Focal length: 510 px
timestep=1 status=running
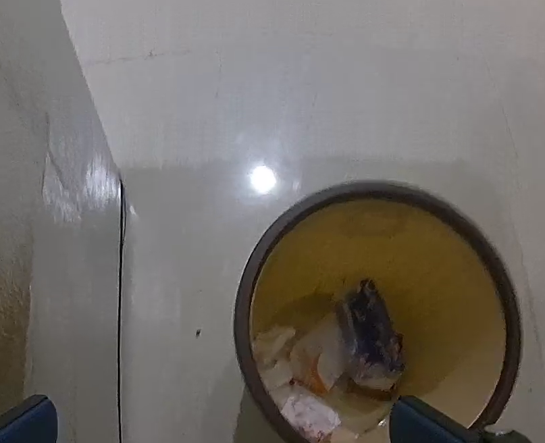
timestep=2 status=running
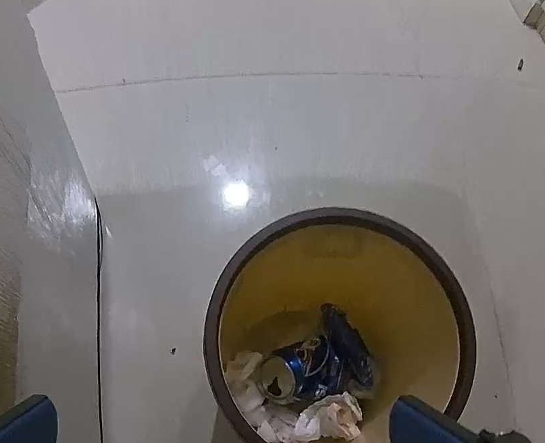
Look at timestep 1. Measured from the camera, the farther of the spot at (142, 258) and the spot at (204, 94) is the spot at (204, 94).
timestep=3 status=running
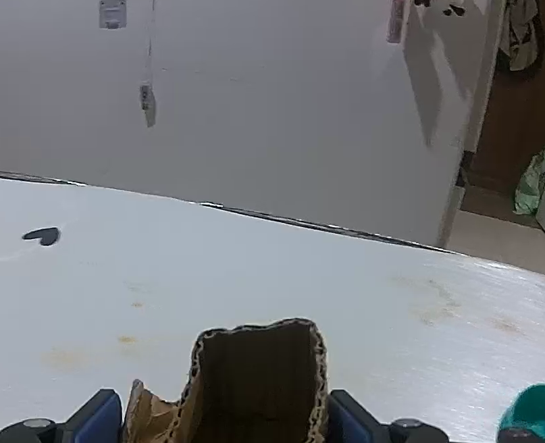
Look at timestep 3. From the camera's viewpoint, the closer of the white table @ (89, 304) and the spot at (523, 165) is the white table @ (89, 304).
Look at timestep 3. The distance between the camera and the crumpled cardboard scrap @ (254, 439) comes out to 14.0 cm.
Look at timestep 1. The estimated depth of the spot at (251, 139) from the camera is 75.4 cm.
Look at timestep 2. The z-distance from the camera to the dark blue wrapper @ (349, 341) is 59.7 cm.
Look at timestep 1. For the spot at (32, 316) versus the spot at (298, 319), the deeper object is the spot at (298, 319).
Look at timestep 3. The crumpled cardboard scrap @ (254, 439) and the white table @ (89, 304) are 16.7 cm apart.
